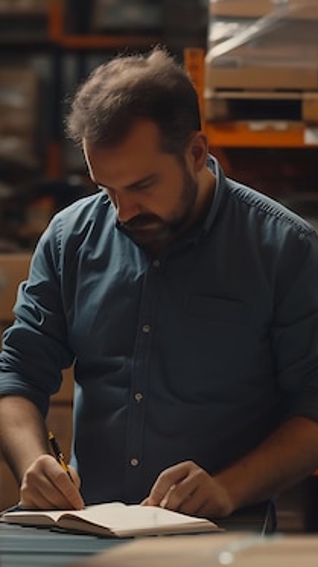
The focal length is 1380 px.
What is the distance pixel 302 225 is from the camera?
12.0ft

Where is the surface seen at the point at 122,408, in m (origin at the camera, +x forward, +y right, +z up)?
(3.61, -0.10, -0.33)

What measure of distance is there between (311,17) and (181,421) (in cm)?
148

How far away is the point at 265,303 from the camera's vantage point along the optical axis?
355cm

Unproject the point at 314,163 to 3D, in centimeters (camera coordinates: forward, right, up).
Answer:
(505, 57, 44)

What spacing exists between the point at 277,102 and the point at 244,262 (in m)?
1.03

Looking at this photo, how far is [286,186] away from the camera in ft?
17.9

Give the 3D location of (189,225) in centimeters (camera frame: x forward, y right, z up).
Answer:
(363, 8, 15)

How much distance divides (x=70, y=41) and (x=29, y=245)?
2901mm

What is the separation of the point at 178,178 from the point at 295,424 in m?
0.70

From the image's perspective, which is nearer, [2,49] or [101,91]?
[101,91]

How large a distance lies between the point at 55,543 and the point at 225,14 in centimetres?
217

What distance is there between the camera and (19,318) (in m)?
3.83

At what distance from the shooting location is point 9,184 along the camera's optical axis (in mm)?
10104

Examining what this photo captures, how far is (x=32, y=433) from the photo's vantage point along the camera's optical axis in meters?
3.59

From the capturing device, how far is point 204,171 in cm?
373

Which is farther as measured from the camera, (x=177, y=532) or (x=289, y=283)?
(x=289, y=283)

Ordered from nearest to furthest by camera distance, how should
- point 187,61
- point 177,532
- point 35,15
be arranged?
point 177,532 < point 187,61 < point 35,15

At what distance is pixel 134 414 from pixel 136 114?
2.54 feet

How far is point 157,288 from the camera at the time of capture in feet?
11.8

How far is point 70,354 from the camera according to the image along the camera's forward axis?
3.84m

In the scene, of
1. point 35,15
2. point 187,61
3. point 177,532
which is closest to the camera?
point 177,532
